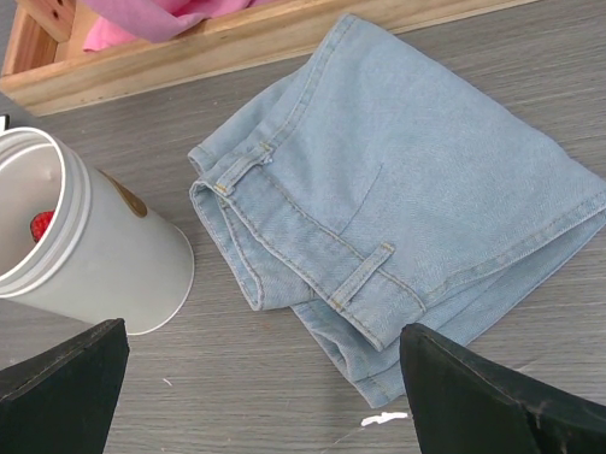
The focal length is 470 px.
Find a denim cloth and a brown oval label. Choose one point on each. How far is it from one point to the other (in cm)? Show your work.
Denim cloth: pixel (372, 198), depth ≈ 34.6 cm
Brown oval label: pixel (134, 202), depth ≈ 33.8 cm
Difference in the image plane ≈ 17.2 cm
Depth difference = 34.6 − 33.8 = 0.8 cm
Distance = √(difference in the image plane² + depth difference²) = √(17.2² + 0.8²) = 17.2 cm
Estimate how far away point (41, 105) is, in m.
0.51
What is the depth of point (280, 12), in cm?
38.8
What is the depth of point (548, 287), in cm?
30.5
